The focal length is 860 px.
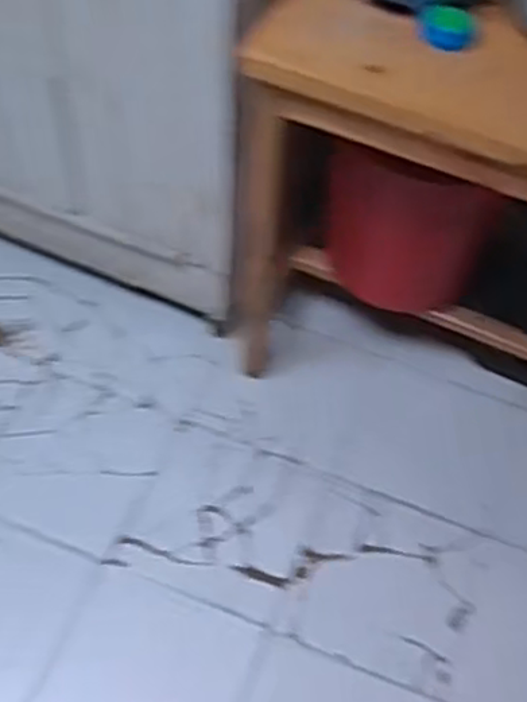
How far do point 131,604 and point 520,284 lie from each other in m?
0.915

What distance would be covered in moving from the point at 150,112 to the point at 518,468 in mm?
998

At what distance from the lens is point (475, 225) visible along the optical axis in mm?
1561

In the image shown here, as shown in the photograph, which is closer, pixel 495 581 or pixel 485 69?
pixel 485 69

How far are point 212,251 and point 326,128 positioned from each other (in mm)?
514

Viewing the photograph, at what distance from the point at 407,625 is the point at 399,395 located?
0.444 m

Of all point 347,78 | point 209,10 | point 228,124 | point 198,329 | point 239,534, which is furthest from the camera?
point 198,329

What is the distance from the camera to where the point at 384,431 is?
1.717 meters

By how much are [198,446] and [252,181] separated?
0.576 m

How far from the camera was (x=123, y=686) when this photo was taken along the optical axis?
4.790 feet

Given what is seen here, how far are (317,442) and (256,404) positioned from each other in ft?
0.466

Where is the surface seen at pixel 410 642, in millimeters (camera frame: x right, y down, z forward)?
(254, 500, 1495)

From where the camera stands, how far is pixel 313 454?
1.639 meters

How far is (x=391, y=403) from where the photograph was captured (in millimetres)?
1719

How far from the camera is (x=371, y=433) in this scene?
1.708 metres

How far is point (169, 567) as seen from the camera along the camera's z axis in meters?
1.557

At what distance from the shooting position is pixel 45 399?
173.0cm

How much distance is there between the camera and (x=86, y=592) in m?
1.529

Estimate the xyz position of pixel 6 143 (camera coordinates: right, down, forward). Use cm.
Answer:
(-47.3, -38.4, 161.5)

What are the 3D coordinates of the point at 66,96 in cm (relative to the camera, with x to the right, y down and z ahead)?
(-33.2, -43.2, 147.1)

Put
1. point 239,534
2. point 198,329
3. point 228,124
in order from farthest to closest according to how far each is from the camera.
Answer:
point 198,329, point 239,534, point 228,124

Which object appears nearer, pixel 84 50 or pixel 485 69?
pixel 485 69
